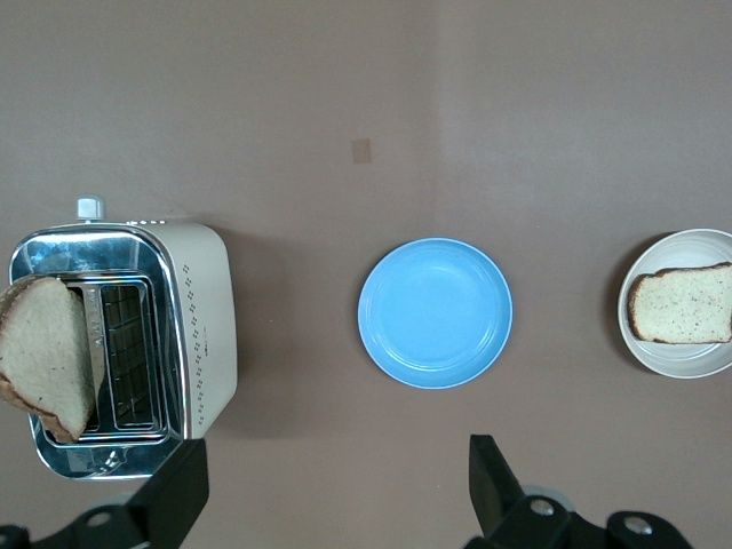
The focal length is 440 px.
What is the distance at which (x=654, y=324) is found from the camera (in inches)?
22.73

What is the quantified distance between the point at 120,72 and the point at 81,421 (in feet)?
1.354

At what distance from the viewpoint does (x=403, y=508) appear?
24.85 inches

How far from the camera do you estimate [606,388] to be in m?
0.608

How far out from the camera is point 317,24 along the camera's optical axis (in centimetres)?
53.8

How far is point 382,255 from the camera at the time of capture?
22.83 inches

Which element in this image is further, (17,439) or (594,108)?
(17,439)

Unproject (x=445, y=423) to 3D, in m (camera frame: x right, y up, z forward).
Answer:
(0.105, -0.200, 0.613)

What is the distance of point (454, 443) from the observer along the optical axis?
0.618 meters

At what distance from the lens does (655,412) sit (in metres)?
0.613

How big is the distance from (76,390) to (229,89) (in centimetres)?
38.0

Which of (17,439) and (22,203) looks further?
(17,439)

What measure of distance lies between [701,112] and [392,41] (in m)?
0.401

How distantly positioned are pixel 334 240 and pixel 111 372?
0.290 m

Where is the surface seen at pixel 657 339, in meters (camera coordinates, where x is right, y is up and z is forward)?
(0.379, -0.079, 0.580)

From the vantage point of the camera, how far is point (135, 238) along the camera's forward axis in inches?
15.50

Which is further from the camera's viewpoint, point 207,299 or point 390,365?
point 390,365
